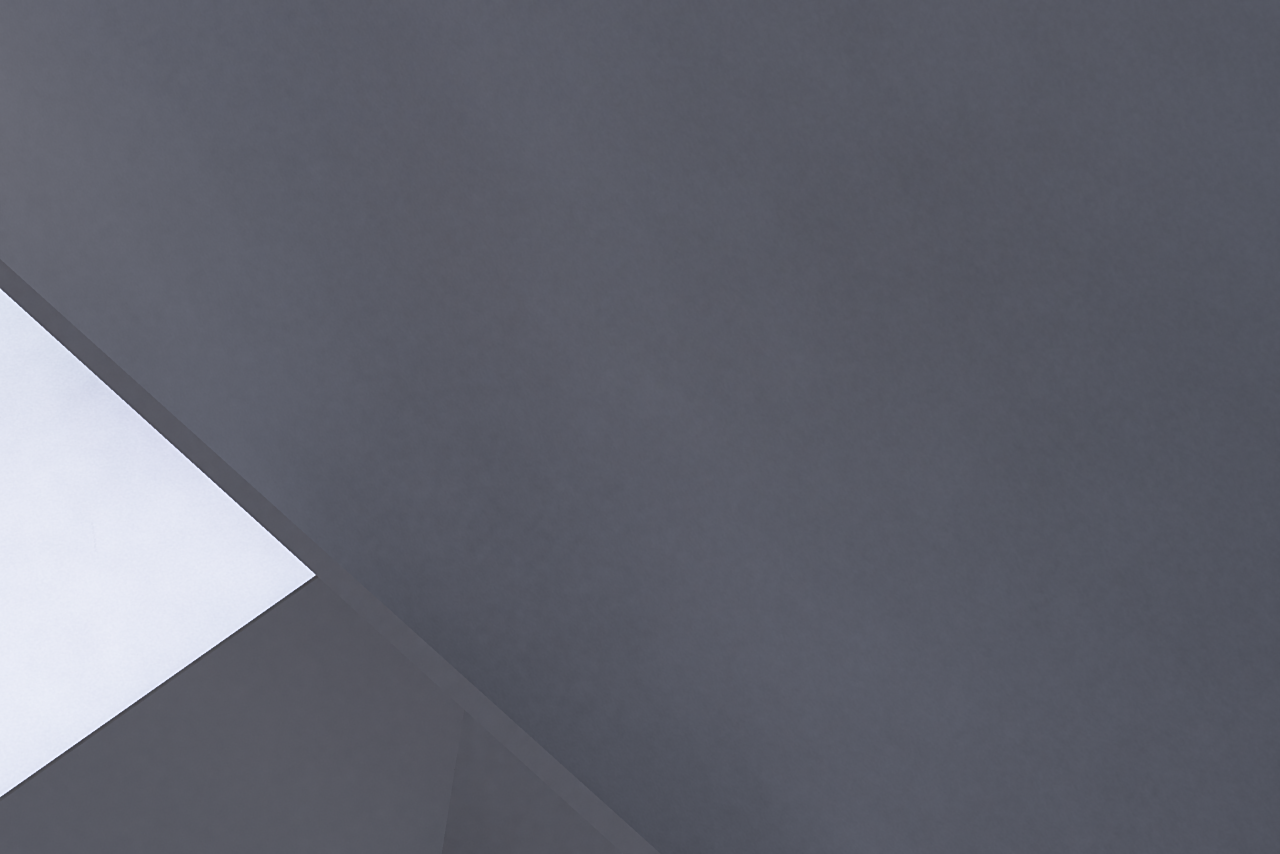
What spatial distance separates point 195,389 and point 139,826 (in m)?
0.118

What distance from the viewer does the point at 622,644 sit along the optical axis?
0.450 m

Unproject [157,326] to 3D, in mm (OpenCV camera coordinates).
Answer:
(-97, -20, 514)

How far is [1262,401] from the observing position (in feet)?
1.026

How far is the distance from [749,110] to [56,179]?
20.8 centimetres

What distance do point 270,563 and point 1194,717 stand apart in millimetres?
337

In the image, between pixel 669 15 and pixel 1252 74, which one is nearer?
pixel 1252 74

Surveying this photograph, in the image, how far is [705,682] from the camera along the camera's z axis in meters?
0.437

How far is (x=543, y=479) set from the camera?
0.440 metres

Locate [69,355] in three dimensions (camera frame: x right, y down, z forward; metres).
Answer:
(-0.151, -0.019, 0.677)

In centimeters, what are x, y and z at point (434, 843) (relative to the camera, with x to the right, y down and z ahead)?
(-4.7, 9.5, 58.7)

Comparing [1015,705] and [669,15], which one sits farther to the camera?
[1015,705]

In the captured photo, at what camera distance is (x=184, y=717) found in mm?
599

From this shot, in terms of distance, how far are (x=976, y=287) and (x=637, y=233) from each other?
66 mm

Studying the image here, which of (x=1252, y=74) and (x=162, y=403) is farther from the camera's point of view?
(x=162, y=403)

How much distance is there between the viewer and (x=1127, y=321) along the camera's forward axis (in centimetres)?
32.2

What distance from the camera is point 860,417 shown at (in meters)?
0.370

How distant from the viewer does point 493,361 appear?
432mm

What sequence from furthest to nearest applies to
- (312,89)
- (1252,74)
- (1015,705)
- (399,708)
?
(399,708) → (312,89) → (1015,705) → (1252,74)

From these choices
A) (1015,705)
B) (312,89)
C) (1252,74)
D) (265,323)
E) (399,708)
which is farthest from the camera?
(399,708)

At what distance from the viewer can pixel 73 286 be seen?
0.532 metres

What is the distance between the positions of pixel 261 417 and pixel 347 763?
0.124 metres

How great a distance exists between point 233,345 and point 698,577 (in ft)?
0.400
